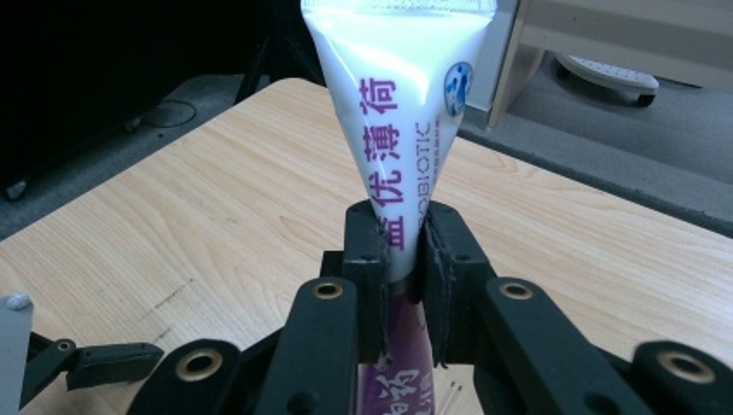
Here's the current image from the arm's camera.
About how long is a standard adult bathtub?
About 1.5 metres
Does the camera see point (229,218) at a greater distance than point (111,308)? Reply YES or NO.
YES
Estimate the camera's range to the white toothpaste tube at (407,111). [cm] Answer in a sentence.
The white toothpaste tube at (407,111) sits about 7.8cm away.
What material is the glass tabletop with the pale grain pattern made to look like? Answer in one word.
Wood
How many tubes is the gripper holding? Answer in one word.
One
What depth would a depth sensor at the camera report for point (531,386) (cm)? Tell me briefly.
About 5.2cm.
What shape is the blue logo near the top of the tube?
Round or oval
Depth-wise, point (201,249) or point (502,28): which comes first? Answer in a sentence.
Point (201,249) is nearer the lens.
